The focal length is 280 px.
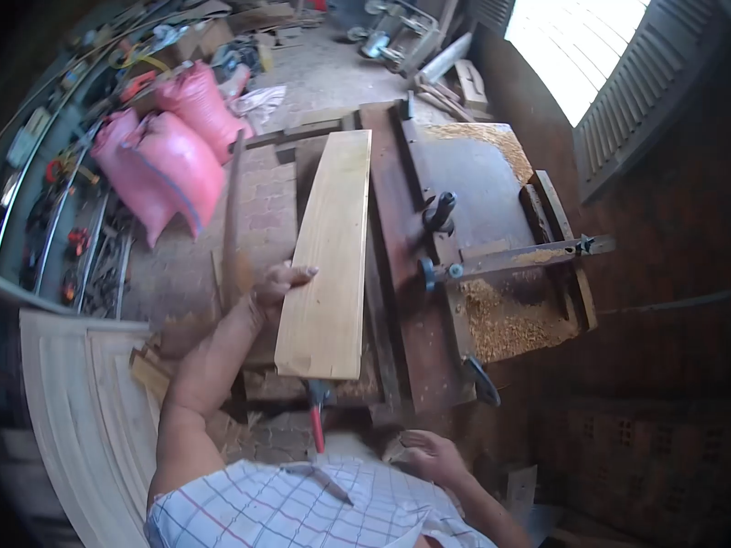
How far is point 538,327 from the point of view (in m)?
0.623

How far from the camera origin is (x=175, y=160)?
4.259ft

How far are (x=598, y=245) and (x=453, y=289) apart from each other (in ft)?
1.461

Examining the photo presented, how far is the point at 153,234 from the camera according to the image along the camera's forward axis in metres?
1.549

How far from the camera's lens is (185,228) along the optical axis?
1571 millimetres

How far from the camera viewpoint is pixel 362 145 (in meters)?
0.687

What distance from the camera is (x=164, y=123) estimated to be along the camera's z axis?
1129 millimetres

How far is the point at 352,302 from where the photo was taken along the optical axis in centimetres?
42.7

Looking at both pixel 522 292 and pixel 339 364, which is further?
pixel 522 292

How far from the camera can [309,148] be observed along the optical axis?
2.633 ft

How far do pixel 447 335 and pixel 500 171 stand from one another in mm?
543

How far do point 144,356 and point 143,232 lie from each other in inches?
35.51

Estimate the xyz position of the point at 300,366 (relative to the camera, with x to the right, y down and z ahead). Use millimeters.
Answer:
(-92, 129, 372)

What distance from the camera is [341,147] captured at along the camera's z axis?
2.265ft

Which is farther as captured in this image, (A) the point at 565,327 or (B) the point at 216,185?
(B) the point at 216,185

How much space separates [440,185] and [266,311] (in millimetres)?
598

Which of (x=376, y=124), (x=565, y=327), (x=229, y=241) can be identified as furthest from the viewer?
(x=376, y=124)

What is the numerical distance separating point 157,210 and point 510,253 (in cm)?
201.2

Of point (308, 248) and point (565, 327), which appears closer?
point (308, 248)

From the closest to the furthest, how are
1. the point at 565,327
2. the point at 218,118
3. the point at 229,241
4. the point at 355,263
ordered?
the point at 355,263, the point at 565,327, the point at 229,241, the point at 218,118

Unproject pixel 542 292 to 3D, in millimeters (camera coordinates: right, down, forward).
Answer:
(474, 52, 649)

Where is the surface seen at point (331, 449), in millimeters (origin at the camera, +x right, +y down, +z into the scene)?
(-84, 406, 559)

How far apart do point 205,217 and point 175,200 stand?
0.265 m
